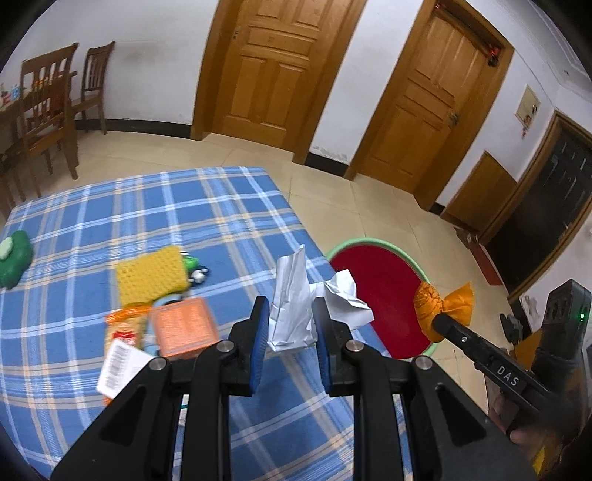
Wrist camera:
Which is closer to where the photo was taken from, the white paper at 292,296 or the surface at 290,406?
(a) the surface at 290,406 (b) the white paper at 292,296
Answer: (b) the white paper at 292,296
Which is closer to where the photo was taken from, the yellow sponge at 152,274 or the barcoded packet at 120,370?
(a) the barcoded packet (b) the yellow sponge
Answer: (a) the barcoded packet
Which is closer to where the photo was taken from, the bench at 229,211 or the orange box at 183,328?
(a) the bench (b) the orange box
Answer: (b) the orange box
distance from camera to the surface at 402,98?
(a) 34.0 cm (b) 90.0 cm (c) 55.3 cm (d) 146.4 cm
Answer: (d) 146.4 cm
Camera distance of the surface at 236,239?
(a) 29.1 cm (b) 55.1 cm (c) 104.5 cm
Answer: (a) 29.1 cm
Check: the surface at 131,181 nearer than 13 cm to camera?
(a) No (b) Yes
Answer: (a) No
